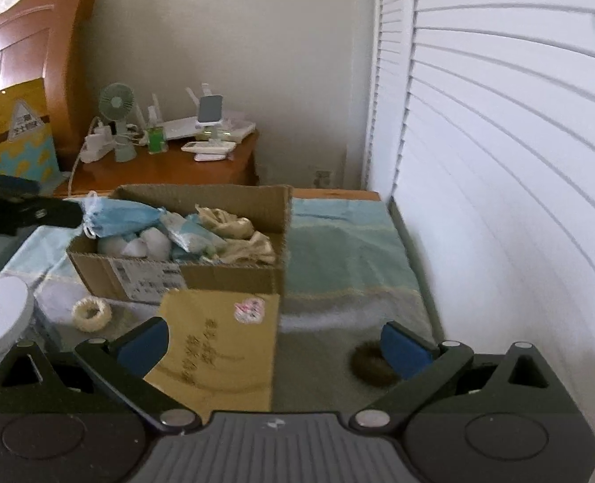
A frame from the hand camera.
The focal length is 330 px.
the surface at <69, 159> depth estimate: 80.1 cm
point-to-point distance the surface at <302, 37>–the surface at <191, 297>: 85.5 cm
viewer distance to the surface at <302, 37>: 82.0 cm
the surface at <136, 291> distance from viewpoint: 30.6 cm
